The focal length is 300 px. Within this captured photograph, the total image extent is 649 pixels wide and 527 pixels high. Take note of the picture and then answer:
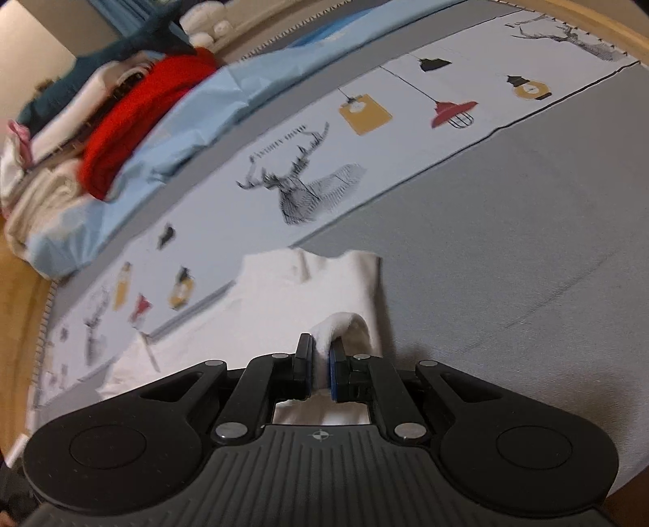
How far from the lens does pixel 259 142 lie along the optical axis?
1.823ft

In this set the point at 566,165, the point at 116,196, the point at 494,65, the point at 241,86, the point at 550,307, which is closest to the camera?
the point at 550,307

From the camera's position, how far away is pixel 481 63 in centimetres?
36.5

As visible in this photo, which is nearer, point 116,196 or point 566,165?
point 566,165

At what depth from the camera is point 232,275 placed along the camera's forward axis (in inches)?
15.91

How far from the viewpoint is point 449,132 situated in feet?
1.091

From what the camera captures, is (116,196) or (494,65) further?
(116,196)

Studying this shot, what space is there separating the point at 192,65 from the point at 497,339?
3.263 feet

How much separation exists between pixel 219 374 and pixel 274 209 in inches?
14.23

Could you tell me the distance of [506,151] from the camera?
27.8cm

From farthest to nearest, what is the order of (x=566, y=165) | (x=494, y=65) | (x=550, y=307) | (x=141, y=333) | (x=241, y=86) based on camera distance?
(x=241, y=86) → (x=141, y=333) → (x=494, y=65) → (x=566, y=165) → (x=550, y=307)

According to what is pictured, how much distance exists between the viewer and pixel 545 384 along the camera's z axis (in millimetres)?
172

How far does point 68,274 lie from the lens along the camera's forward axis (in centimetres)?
90.3

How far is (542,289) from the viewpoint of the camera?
20.5cm

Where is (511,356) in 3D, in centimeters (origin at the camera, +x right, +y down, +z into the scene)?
(14.7, 6.6, 19.7)

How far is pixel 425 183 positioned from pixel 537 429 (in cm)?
30.5

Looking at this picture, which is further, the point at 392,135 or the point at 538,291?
the point at 392,135

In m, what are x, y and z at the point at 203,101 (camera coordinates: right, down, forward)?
(-0.305, -0.436, 0.651)

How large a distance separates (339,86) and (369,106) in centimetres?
13.2

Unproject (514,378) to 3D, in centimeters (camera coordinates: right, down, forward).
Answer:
(14.7, 8.2, 18.8)

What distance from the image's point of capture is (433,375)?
83 millimetres

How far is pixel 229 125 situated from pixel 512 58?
2.104 ft

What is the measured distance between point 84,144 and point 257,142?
2.462ft
